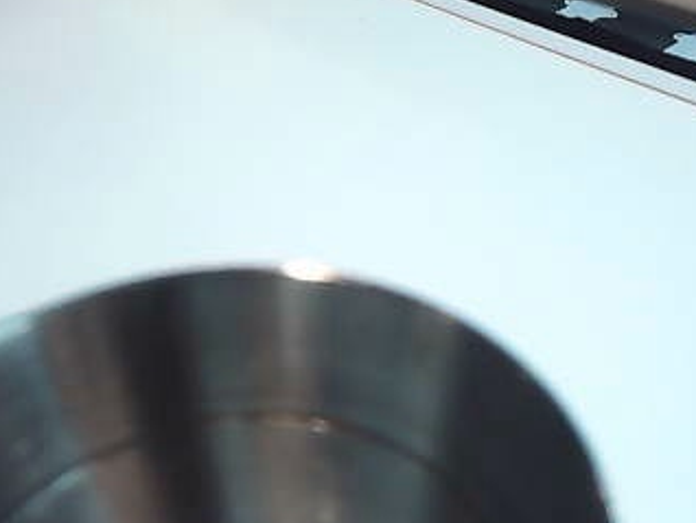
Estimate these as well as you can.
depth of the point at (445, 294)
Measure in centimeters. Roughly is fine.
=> 32cm
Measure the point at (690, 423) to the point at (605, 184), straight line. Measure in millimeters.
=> 123mm
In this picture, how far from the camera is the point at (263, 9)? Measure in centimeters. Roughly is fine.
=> 52cm
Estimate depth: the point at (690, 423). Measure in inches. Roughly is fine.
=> 10in
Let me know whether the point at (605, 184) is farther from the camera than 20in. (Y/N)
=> N
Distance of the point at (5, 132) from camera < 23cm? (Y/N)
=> N
